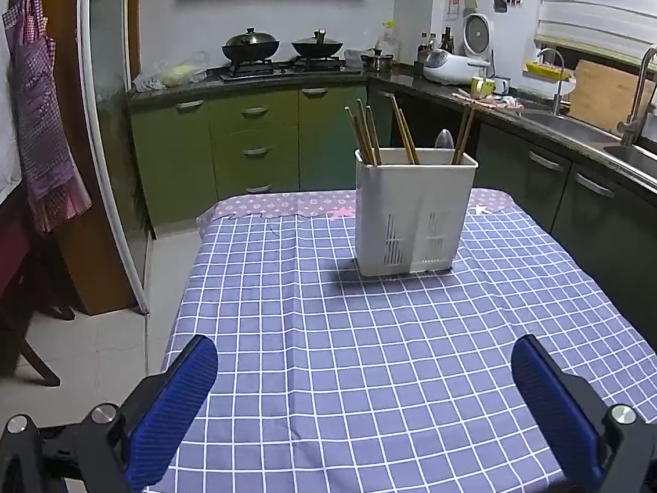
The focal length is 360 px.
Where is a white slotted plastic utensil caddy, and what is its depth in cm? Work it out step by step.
Pixel: (417, 211)
Edges: (356, 212), (466, 212)
Span in the image = 466 - 356 = 110 px
Actual span: about 14.4 cm
Distance = focal length * actual span / span in the image = 360 * 14.4 / 110 = 47.1 cm
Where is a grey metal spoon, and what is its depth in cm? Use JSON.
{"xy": [444, 140], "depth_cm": 45.9}
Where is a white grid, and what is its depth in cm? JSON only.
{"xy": [367, 382], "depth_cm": 33.9}
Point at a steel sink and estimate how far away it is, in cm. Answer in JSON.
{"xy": [652, 162], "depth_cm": 91.5}
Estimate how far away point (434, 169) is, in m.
0.407
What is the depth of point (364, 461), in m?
0.264
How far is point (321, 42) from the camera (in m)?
1.776
